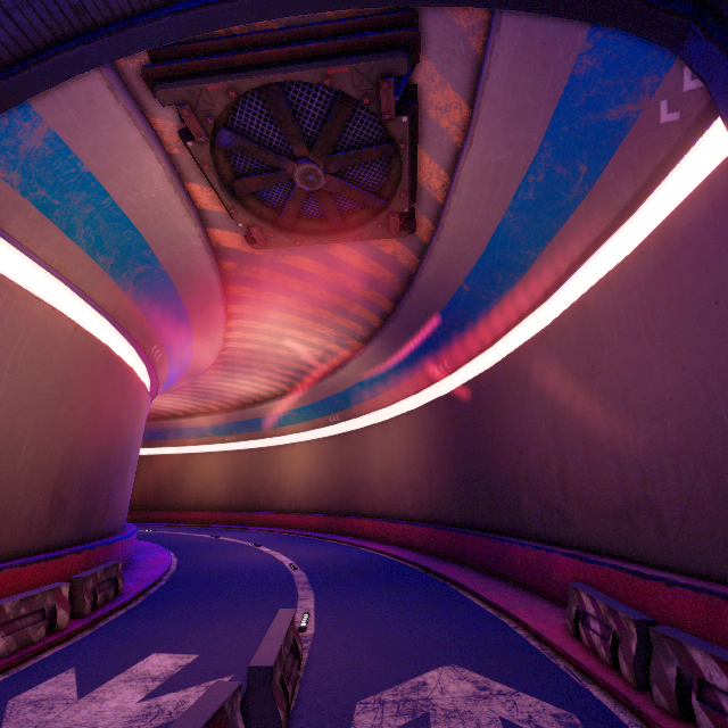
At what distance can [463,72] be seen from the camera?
8.12 meters

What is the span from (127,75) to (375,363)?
56.1 feet

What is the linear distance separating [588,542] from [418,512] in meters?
11.8

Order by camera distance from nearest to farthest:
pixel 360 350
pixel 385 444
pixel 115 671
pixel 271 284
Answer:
pixel 115 671
pixel 271 284
pixel 360 350
pixel 385 444

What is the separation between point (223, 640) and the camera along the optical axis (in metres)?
7.56

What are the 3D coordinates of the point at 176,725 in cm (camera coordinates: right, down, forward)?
(-174, 335, 338)

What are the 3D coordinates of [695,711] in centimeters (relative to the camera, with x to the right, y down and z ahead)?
(396, 415, 434)

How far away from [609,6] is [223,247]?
1226cm

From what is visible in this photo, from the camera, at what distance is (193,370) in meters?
23.8

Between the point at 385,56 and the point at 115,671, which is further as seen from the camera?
the point at 385,56

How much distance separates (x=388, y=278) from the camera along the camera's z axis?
1608 centimetres

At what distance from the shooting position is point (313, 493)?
31.5 m

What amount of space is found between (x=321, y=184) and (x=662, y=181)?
25.7 ft

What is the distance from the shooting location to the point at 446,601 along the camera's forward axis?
10.3m

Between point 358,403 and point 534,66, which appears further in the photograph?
point 358,403

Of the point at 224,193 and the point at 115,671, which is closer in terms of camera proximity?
the point at 115,671

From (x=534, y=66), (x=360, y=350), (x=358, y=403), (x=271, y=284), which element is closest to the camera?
(x=534, y=66)

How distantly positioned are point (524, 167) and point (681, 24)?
12.7 feet

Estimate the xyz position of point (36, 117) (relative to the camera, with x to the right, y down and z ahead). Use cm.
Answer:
(-690, -519, 768)

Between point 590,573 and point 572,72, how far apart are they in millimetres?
10564

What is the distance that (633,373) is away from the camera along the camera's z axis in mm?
7875

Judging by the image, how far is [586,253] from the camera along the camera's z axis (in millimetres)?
9195

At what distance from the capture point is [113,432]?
1346cm
